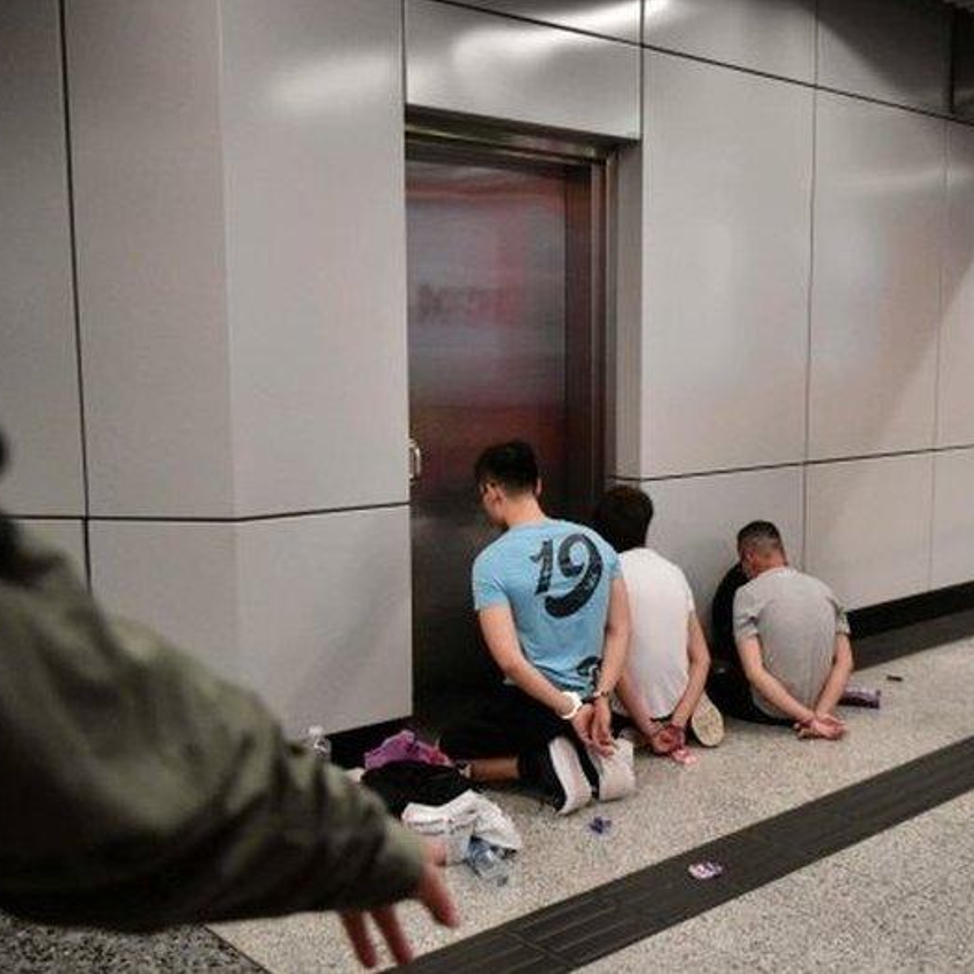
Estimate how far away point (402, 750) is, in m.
3.627
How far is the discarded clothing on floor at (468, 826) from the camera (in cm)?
329.3
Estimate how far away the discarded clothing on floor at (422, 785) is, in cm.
340.0
